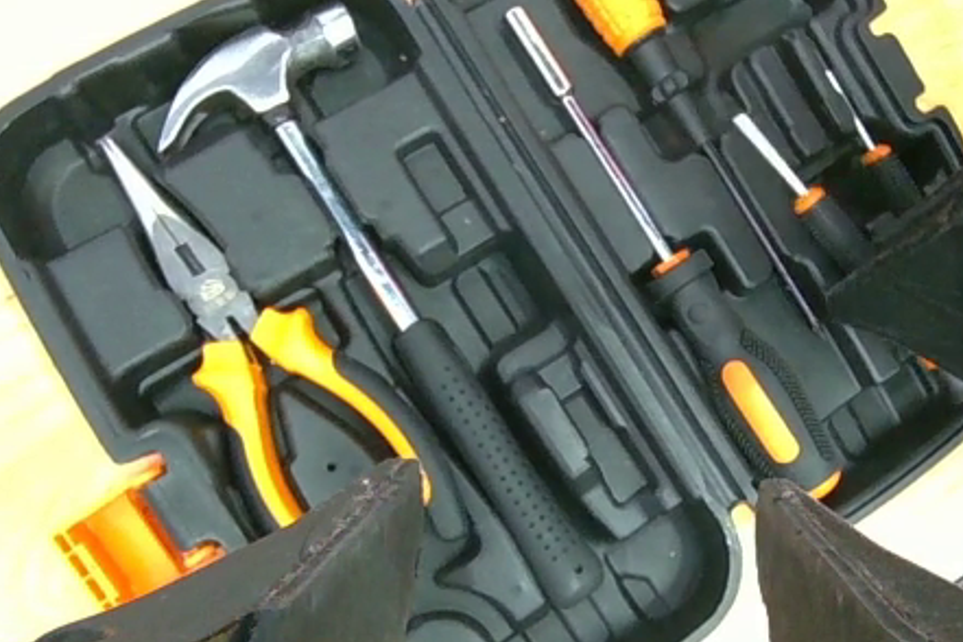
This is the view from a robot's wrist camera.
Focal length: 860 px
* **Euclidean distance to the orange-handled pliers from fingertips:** 17 centimetres.
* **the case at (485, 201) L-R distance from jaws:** Left 4 centimetres.
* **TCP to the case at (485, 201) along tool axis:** 14 centimetres.
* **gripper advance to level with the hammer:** 17 centimetres.
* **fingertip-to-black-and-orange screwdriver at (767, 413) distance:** 15 centimetres.
